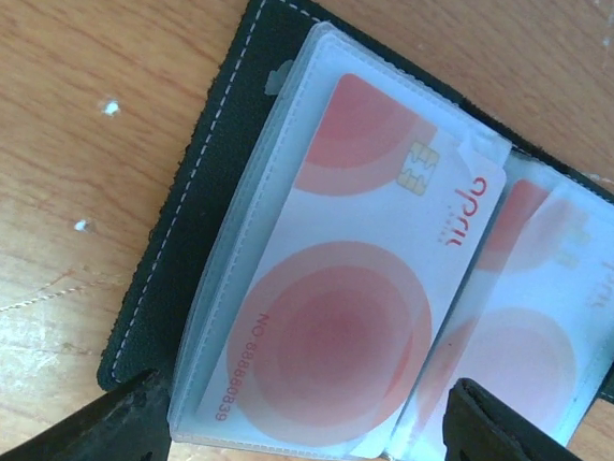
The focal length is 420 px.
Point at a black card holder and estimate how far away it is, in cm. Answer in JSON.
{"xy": [277, 23], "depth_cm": 9.5}
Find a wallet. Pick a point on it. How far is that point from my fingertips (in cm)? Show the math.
Where the fingertips would meet: pixel (313, 392), depth ~ 9.6 cm
Wallet: pixel (363, 246), depth ~ 10.0 cm
Forward = object depth - fingertip depth = 10.0 - 9.6 = 0.4 cm
Right of the fingertips ~ 1.2 cm
Down from the fingertips ~ -3.3 cm
Straight-line distance = sqrt(forward**2 + right**2 + down**2) = sqrt(0.4**2 + 1.2**2 + (-3.3)**2) = 3.5 cm
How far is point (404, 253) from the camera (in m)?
0.10
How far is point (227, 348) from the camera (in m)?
0.10
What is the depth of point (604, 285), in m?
0.13
